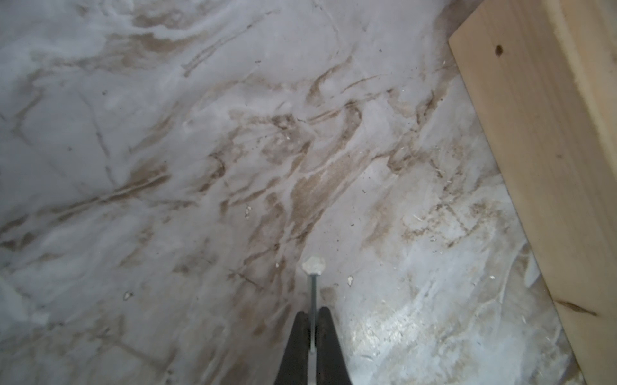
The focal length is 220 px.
Operator: Find the depth of the nail at pixel (312, 293).
a) 0.103 meters
b) 0.013 meters
c) 0.051 meters
d) 0.026 meters
Robot: a) 0.103 meters
Operator: Calculate the distance from pixel (98, 120) to the nail at pixel (312, 293).
a) 0.376 meters
b) 0.071 meters
c) 0.216 meters
d) 0.124 meters
Robot: d) 0.124 meters
Operator: what is distance of pixel (279, 346) to the camera
a) 0.188 meters
b) 0.352 meters
c) 0.101 meters
Robot: c) 0.101 meters
Operator: Tell me the distance between the camera and pixel (227, 154).
a) 0.104 meters
b) 0.226 meters
Robot: a) 0.104 meters
Operator: What distance is pixel (448, 59) from the camera at?
a) 0.015 meters
b) 0.030 meters
c) 0.059 meters
d) 0.116 meters
Robot: d) 0.116 meters
Operator: Compute the depth of pixel (475, 258) in camera coordinates.
a) 0.058 meters
b) 0.112 meters
Robot: b) 0.112 meters
Operator: What's the z-distance of pixel (523, 180) from the camera?
a) 0.106 meters
b) 0.016 meters
c) 0.056 meters
d) 0.030 meters
Robot: a) 0.106 meters
